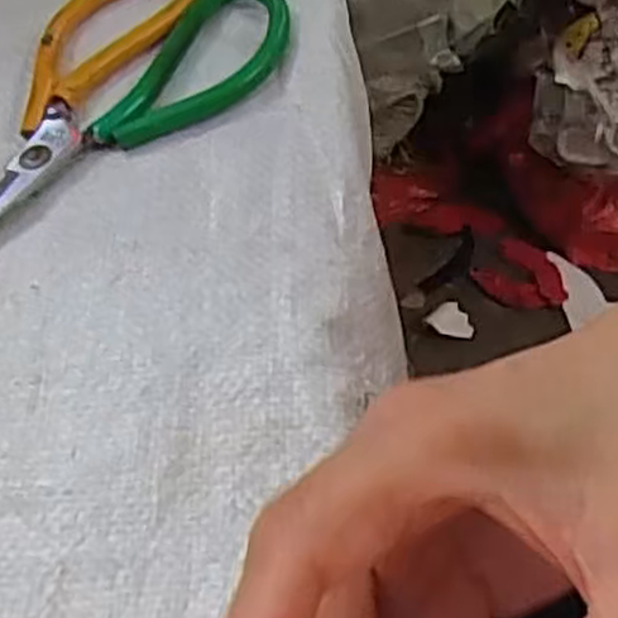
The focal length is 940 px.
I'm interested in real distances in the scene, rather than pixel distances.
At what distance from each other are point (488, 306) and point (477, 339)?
44 millimetres

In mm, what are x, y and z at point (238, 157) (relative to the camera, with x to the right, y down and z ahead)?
(-26, -57, 348)

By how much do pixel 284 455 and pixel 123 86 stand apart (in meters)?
0.18

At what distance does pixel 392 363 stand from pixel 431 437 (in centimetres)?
14.5

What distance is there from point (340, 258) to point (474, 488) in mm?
161

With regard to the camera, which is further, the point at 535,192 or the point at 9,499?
the point at 535,192

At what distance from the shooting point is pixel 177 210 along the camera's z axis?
0.34 metres

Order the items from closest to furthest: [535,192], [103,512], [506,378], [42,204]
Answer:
[506,378] < [103,512] < [42,204] < [535,192]

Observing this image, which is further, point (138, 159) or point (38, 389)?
point (138, 159)

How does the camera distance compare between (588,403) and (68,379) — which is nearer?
(588,403)

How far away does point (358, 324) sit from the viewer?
1.027 ft

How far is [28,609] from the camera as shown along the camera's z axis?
26.6 cm

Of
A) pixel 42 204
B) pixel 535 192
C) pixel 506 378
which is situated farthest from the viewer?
pixel 535 192

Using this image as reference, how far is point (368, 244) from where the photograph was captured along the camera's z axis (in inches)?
13.25

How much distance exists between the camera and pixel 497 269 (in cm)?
117.0

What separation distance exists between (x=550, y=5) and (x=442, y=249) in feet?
1.14

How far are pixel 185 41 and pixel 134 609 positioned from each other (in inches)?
8.82

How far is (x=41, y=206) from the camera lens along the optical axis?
345 millimetres

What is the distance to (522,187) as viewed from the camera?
1.17 meters

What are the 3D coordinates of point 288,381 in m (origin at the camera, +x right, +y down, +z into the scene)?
(-0.006, 0.022, 0.294)

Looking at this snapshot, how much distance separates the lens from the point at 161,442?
290 mm

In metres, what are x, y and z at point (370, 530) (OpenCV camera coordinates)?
(0.011, 0.037, 0.165)

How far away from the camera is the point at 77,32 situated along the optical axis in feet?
1.28
